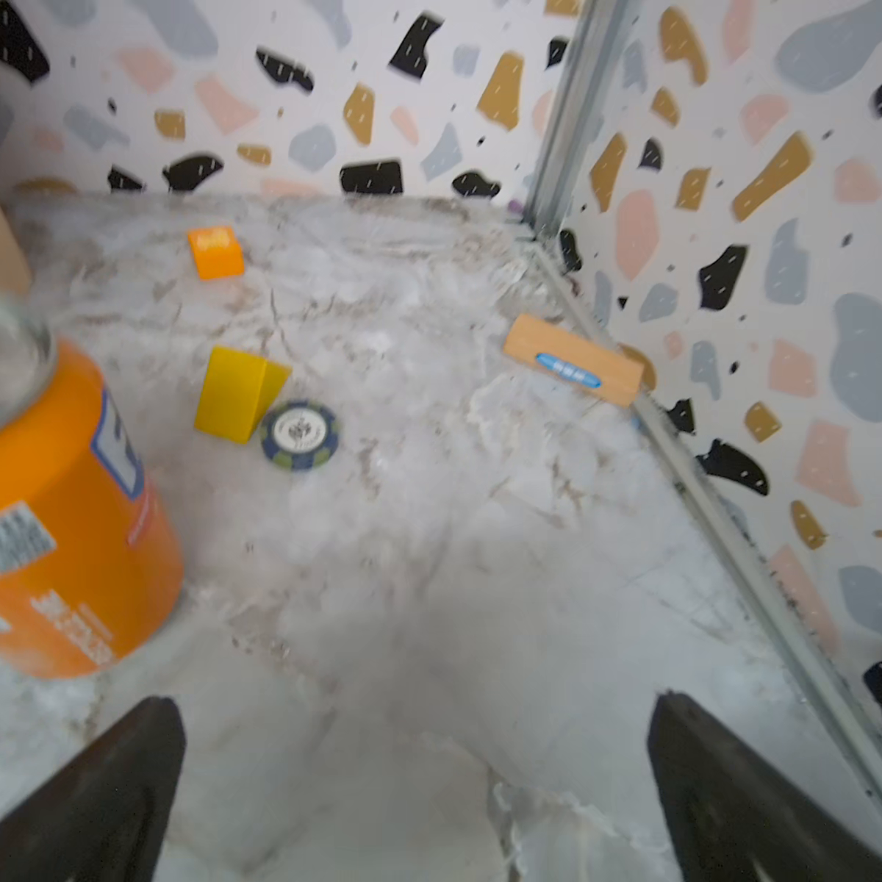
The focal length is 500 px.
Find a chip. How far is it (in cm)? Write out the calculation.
Position in the image: (299, 433)
Opposite edges: (262, 450), (338, 419)
Span in pixels = √((338 - 262)² + (450 - 419)²) = 82 px
Physical span ≈ 4.2 cm
Depth = focal length · physical span / span in pixels = 500 · 4.2 / 82 = 25.6 cm
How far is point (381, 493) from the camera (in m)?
0.251
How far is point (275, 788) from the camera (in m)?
0.172
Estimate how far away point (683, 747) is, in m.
0.086
